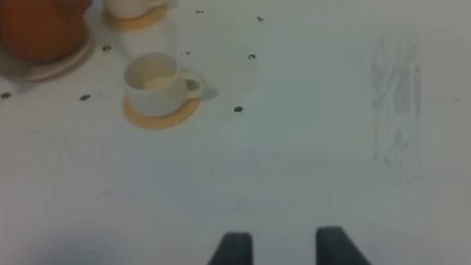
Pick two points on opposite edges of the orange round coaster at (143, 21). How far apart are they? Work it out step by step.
Real size ≈ 6.5 cm
Edge pixels: (104, 22), (163, 16)
Apparent size = √((163 − 104)² + (22 − 16)²) = 59 px
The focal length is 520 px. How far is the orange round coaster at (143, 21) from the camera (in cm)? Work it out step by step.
Distance from the camera = focal length × real size / apparent size = 520 × 6.5 / 59 = 57.3 cm
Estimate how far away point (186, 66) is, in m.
0.53
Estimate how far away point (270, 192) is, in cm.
41.7
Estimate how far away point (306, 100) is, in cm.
48.0
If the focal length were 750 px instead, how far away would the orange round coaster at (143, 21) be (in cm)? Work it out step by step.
Distance from the camera = focal length × real size / apparent size = 750 × 6.5 / 59 = 82.6 cm
